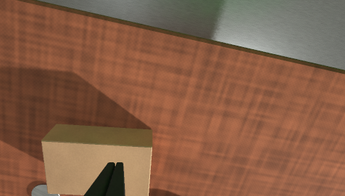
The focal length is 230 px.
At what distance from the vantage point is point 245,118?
0.592ft

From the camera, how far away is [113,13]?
0.825m

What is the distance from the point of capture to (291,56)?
92.5 cm

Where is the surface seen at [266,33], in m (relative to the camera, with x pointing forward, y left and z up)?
(0.890, -0.339, 0.232)

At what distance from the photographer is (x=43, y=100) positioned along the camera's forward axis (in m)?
0.163

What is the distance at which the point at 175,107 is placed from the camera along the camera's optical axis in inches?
6.82

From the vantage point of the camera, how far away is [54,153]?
0.485ft

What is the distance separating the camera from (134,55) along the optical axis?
159 mm

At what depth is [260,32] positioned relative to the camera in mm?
888

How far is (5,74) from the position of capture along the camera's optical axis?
0.156 m
